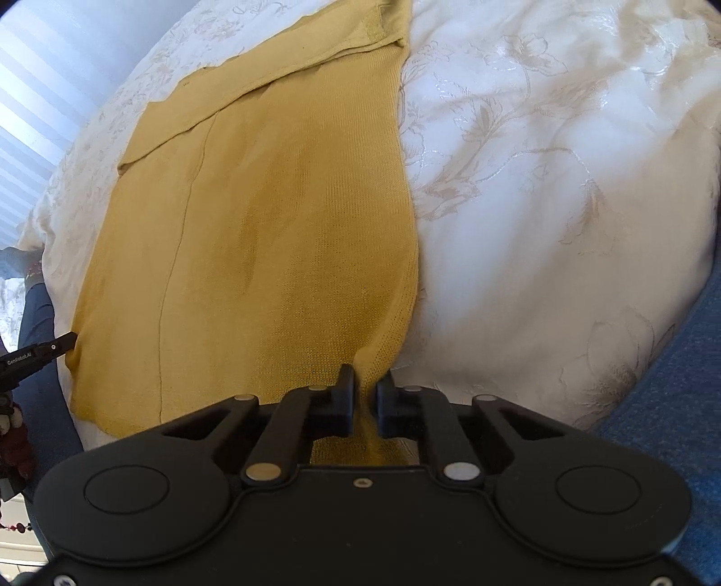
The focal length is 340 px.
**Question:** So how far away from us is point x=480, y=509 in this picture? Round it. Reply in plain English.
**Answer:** From where the picture was taken, point x=480, y=509 is about 5 centimeters away.

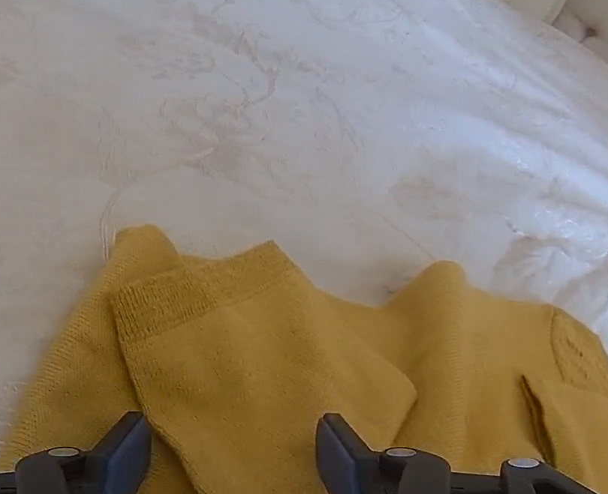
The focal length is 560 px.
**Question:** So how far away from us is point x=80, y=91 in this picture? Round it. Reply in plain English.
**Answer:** From where the picture was taken, point x=80, y=91 is about 25 centimeters away.

